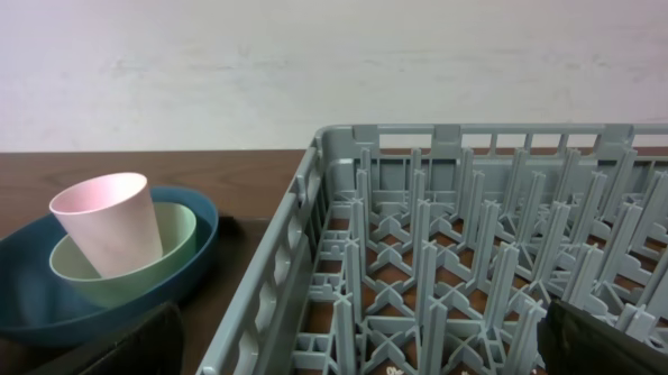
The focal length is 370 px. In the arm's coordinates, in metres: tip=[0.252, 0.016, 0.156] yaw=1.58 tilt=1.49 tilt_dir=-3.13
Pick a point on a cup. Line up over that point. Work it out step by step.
Cup: pixel (107, 225)
Spot straight below the gripper: below the image
Offset right in the image: about -0.212 m
Offset up in the image: about 0.183 m
Image right, in the arm's axes = (cos(yaw), sin(yaw)) = (cos(1.58), sin(1.58)) = (-0.009, 1.000)
Image up, in the arm's axes = (-sin(yaw), cos(yaw)) = (-1.000, -0.009)
Move = offset right * image right + offset up * image up = -0.212 * (-0.009, 1.000) + 0.183 * (-1.000, -0.009) = (-0.181, -0.214) m
Target = tip + move = (0.252, 0.016) + (-0.181, -0.214) = (0.071, -0.198) m
Length of the move = sqrt((-0.181)^2 + (-0.214)^2) = 0.280 m
Lined up already (within 0.02 m)? 0.280 >= 0.02, so no
